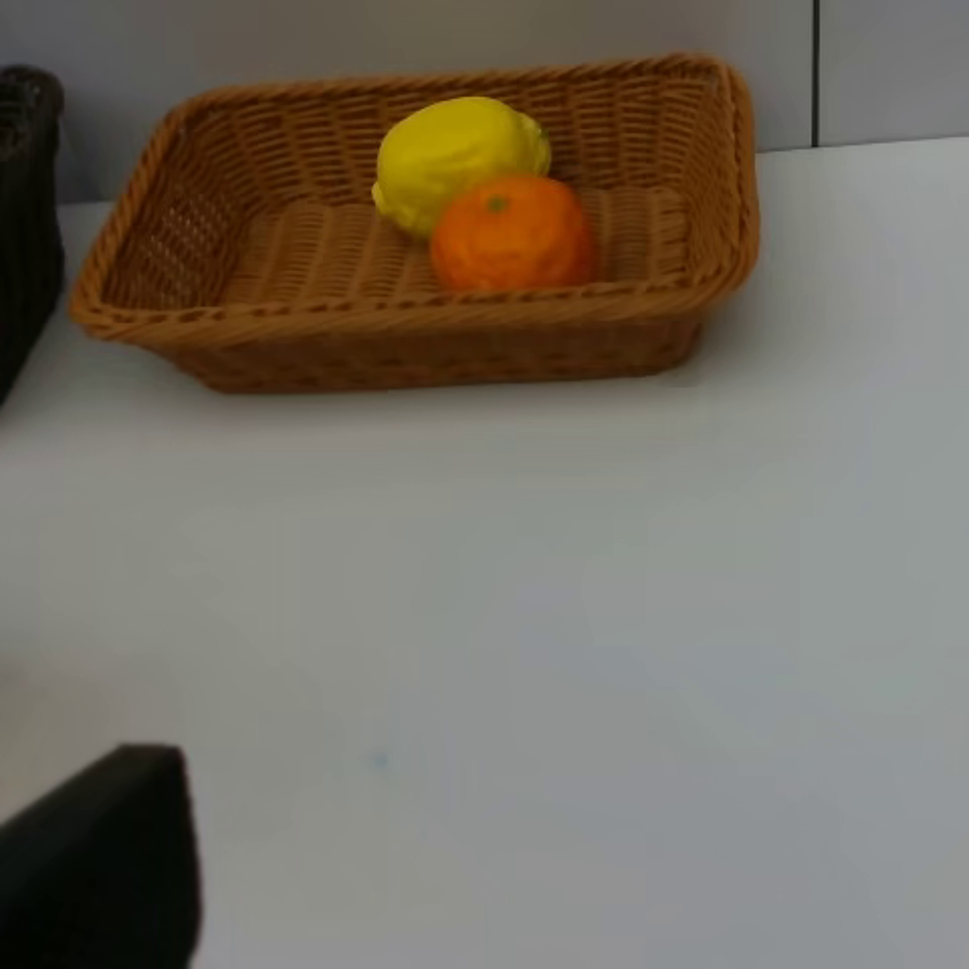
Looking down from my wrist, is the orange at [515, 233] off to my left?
yes
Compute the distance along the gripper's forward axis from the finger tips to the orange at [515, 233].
The approach-axis offset between the TCP and the orange at [515, 233] is 43.4 centimeters.
